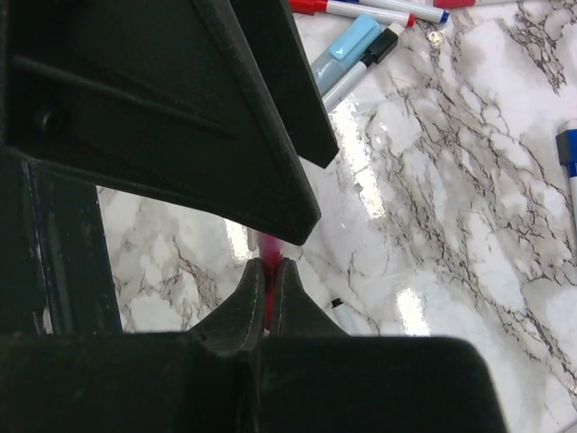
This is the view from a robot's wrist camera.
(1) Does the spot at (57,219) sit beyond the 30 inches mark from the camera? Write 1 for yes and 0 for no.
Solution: 0
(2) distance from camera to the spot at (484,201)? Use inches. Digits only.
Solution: 10.5
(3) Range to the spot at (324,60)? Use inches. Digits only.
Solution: 11.3
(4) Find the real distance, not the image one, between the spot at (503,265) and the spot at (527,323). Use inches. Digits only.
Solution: 1.7
